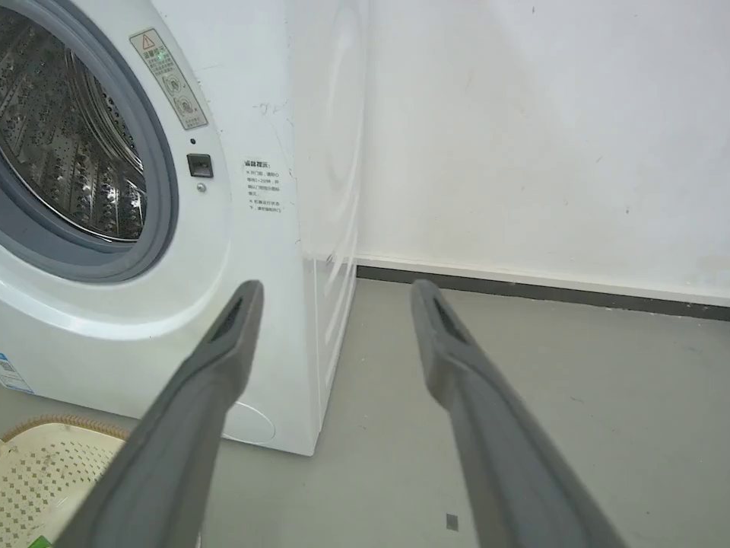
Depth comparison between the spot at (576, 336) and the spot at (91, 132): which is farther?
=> The spot at (576, 336)
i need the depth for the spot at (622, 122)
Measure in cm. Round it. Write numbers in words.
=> Seventy-four centimetres
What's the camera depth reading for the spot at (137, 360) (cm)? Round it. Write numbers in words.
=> Fifty centimetres
